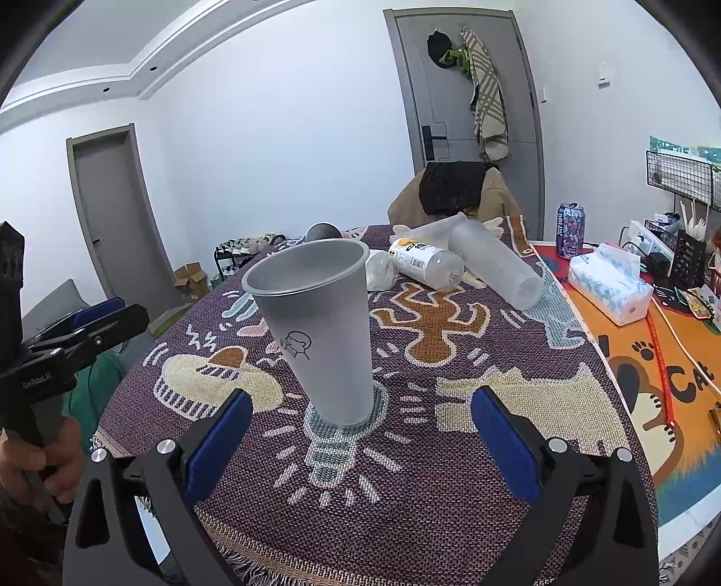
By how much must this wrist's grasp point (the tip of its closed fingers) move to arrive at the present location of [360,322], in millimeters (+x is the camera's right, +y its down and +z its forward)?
(-1, -27, 52)

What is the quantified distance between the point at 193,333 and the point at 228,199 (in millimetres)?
2027

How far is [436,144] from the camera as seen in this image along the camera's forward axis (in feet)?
4.866

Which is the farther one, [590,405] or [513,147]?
[513,147]

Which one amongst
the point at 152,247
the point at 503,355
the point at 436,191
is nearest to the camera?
the point at 503,355

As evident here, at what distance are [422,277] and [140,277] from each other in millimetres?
2828

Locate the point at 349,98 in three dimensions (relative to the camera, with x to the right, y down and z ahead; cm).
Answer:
(-7.7, -138.3, 143.7)

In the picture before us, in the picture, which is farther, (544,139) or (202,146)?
(202,146)

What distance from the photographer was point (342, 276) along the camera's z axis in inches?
5.92

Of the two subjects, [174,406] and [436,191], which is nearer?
[174,406]

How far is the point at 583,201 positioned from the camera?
97.6 centimetres

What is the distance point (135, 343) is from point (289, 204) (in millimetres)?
1446

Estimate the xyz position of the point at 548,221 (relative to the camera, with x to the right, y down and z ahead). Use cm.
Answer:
(125.8, -58.5, 148.1)

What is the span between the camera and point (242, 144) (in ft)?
5.669

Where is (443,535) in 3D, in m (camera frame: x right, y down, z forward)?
(0.056, 0.154, 0.135)

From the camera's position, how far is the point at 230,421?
8.9 cm

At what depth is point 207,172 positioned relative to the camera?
1891 mm

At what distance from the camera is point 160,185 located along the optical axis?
2.017m

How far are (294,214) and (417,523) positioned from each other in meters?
2.078

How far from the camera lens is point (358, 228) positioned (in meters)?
0.669

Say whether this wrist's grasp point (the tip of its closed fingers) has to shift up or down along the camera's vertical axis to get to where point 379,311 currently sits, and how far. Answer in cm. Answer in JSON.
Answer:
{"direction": "up", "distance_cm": 3.2}

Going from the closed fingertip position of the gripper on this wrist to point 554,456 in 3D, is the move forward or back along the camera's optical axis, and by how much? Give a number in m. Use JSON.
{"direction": "back", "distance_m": 0.071}

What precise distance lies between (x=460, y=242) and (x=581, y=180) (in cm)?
118.7

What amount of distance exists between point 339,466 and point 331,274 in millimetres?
156

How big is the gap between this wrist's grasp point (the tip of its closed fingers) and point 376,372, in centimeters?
16.6

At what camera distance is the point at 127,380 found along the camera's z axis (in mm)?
313

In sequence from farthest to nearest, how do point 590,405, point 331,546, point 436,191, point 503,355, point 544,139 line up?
1. point 544,139
2. point 436,191
3. point 503,355
4. point 590,405
5. point 331,546
